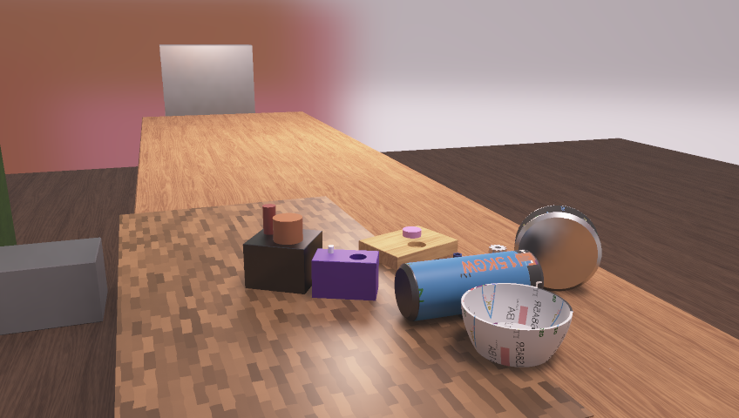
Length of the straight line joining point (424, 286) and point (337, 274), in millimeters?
around 101 mm

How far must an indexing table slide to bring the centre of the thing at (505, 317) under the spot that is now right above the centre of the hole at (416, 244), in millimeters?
around 219 mm

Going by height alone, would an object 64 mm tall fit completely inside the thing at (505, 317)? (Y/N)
N

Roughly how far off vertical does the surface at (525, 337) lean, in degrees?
around 8°

